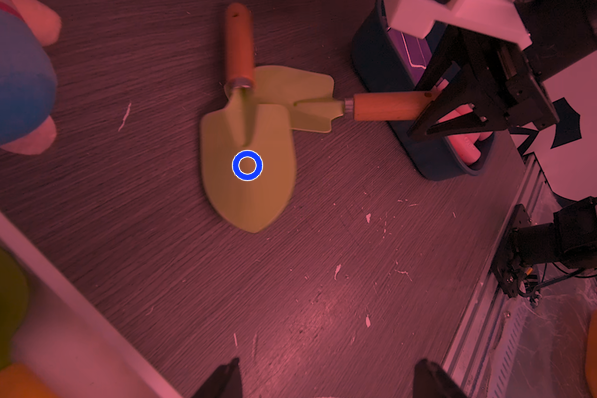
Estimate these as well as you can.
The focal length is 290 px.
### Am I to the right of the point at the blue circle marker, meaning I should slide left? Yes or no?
yes

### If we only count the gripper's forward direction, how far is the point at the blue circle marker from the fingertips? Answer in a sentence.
I'd say 15.0 centimeters.

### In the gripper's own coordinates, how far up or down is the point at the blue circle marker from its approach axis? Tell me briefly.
Approximately 2.1 centimeters up.

